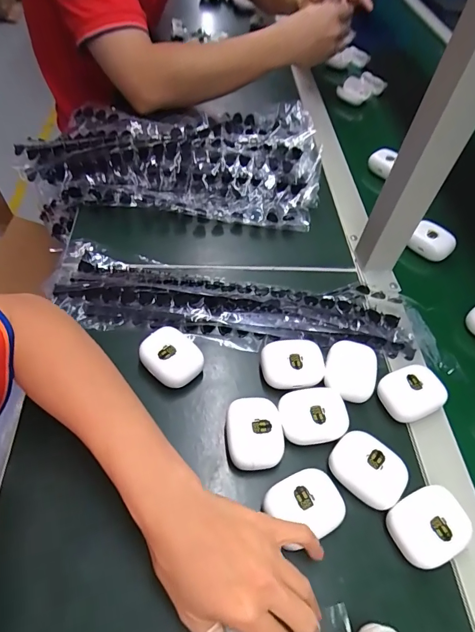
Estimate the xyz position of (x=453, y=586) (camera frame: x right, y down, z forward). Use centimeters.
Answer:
(15.6, 19.6, 28.4)

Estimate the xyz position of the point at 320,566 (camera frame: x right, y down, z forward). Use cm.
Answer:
(6.2, 18.8, 29.5)

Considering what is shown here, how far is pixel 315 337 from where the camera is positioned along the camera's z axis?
405 millimetres

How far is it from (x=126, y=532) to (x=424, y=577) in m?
0.22

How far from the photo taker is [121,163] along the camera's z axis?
1.701 ft

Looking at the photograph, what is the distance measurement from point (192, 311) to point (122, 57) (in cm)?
54.4

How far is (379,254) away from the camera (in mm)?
460

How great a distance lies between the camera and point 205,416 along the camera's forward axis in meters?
0.36

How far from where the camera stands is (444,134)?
0.34m

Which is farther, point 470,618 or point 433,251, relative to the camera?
point 433,251

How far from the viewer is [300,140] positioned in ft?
1.77

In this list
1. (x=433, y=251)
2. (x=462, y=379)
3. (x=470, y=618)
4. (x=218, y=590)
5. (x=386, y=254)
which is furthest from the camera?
(x=433, y=251)

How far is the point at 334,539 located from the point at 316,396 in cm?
11.2

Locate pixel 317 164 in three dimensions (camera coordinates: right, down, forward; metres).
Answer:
(0.108, -0.206, 0.535)

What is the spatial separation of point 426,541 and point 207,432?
0.19 meters

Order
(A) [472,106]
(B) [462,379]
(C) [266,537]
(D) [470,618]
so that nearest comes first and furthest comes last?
(C) [266,537]
(D) [470,618]
(A) [472,106]
(B) [462,379]

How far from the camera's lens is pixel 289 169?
1.766 ft

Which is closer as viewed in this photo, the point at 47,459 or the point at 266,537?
the point at 266,537

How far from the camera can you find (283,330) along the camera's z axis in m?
0.41

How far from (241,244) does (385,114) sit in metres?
0.54

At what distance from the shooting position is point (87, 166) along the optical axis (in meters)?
0.51

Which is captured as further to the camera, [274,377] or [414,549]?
[274,377]

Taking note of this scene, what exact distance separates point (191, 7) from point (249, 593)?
1.17m
